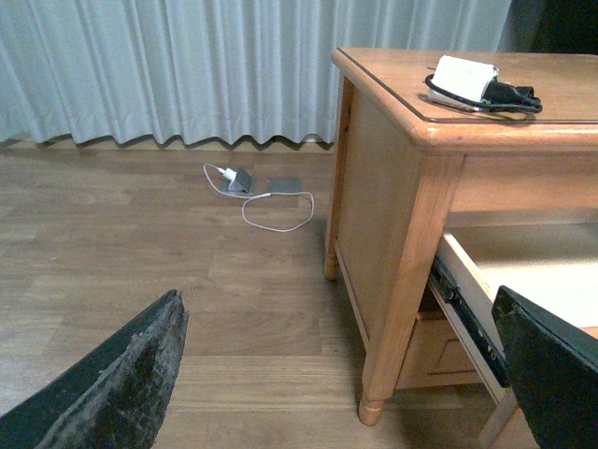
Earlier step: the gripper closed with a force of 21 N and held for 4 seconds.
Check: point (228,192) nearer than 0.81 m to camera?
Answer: Nope.
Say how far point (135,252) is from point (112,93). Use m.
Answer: 0.81
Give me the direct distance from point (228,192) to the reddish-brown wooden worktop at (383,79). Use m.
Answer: 0.97
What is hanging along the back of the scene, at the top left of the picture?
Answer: Curtain
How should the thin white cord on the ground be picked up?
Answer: Gently, without yanking or snagging it.
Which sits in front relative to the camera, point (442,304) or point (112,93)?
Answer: point (442,304)
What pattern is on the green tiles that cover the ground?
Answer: Woodgrain
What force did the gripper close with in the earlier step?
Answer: The gripper closed with a force of 21 N.
